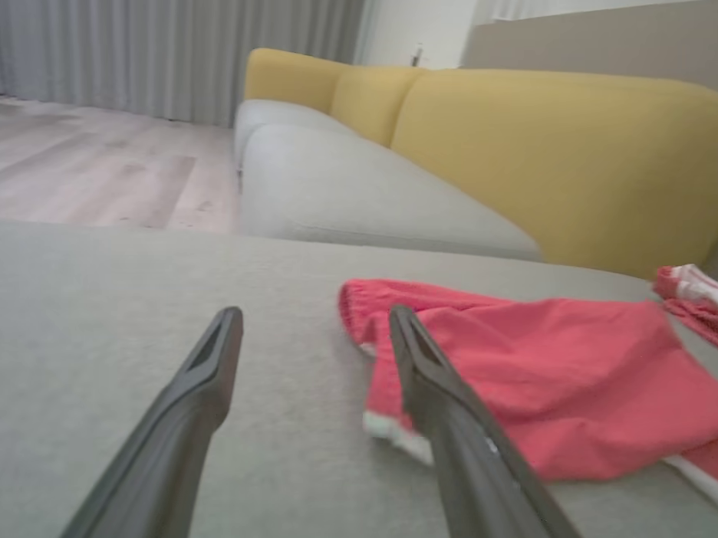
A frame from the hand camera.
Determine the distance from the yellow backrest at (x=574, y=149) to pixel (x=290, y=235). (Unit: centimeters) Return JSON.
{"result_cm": 62.4}

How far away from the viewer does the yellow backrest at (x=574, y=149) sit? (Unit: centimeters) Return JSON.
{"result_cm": 83.0}

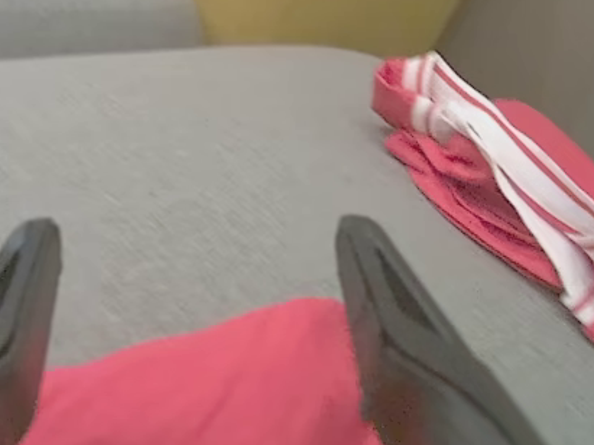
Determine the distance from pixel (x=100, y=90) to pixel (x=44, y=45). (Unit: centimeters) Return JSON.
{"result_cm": 18.5}

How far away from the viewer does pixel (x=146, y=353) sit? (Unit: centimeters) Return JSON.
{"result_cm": 17.4}

